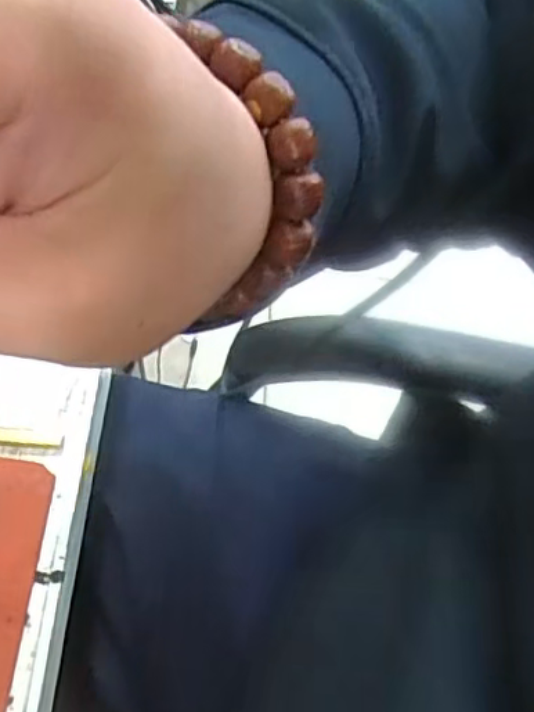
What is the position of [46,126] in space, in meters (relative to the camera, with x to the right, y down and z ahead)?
(-0.034, -0.035, 0.116)

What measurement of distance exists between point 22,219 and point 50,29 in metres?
0.034

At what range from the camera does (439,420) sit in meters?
0.398

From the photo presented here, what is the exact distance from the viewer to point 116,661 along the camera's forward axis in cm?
49.8

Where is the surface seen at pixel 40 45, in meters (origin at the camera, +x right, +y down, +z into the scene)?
(-0.033, -0.045, 0.108)

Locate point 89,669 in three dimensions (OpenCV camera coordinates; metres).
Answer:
(-0.121, 0.208, 0.528)

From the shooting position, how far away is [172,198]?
13.5 centimetres

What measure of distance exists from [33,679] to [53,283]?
8.29 inches

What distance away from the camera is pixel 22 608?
299 mm

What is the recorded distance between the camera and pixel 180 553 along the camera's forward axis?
459 mm

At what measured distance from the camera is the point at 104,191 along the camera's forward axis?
12.9cm

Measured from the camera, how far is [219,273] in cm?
16.6

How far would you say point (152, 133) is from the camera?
12.6 centimetres

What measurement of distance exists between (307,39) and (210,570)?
311 mm

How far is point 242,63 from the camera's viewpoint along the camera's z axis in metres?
0.173

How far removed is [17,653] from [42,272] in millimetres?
210
